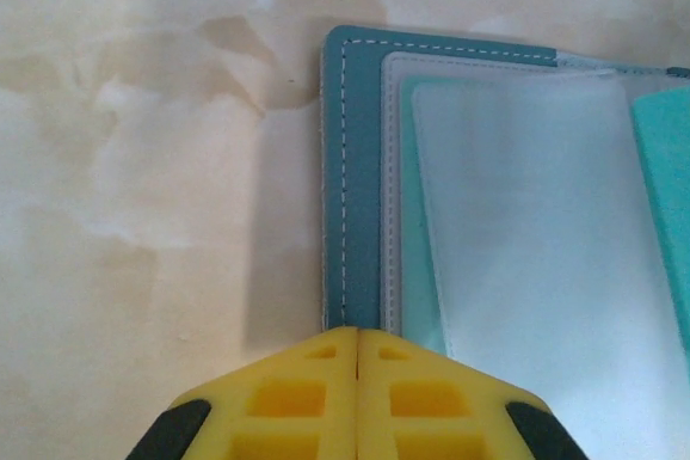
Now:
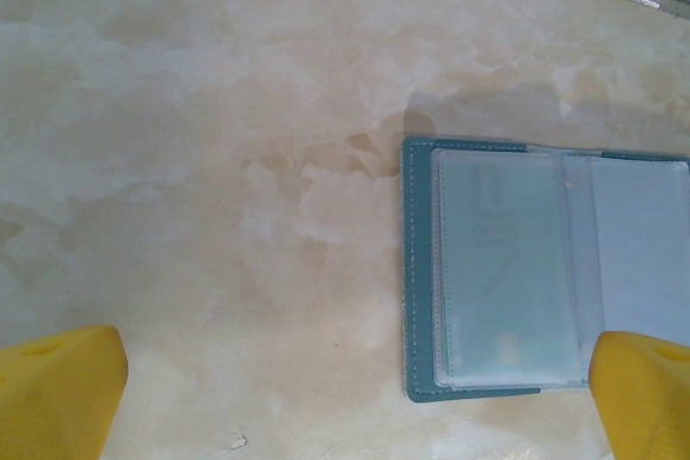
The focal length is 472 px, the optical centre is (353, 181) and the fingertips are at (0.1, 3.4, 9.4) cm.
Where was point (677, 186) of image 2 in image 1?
out of view
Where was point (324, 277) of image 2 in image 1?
[150, 323]
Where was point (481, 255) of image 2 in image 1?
[476, 263]
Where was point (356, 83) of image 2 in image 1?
out of view
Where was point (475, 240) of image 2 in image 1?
[466, 236]
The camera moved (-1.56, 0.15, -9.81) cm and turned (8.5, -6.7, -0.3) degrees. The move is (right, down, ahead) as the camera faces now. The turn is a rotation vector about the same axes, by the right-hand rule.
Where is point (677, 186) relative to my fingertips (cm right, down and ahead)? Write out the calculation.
Match in image 1: out of view, so can't triangulate
Estimated depth ~ 22.2 cm
Right of the camera ~ 15.5 cm
Down from the camera ~ 0.2 cm
From the fingertips = (right, down, depth) - fingertips = (15.5, 0.2, 22.2) - (0.1, 3.4, 9.4) = (15.4, -3.2, 12.8) cm
If I closed now, would that point be between the fingertips? no
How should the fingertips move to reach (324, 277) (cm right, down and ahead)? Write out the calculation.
Match in image 1: (150, 323)
Lens distortion: small
With the camera's turn undone = (150, 323) rotated by (-8.5, 6.7, 0.3) degrees = (202, 394)
Disparity in x = 202 - 324 = -122 px
Pixels from centre = 202 - 353 = -151 px
Depth = (focal length * move right - pixels from centre * move ahead) / disparity = (472 * (-1.56) - (-151) * (-9.81)) / (-122) = (-736.32 - 1481.31) / (-122) = -2217.63 / (-122) = 18.2 cm
Right of the camera = (x - centre x) * depth / focal length = (324 - 353) * 18.2 / 472 = -1.1 cm
Down from the camera = (y - centre y) * depth / focal length = (277 - 181) * 18.2 / 472 = 3.7 cm
From the fingertips = (right, down, depth) - fingertips = (-1.1, 3.7, 18.2) - (0.1, 3.4, 9.4) = (-1.2, 0.3, 8.8) cm
If I closed now, would that point be between the fingertips? no
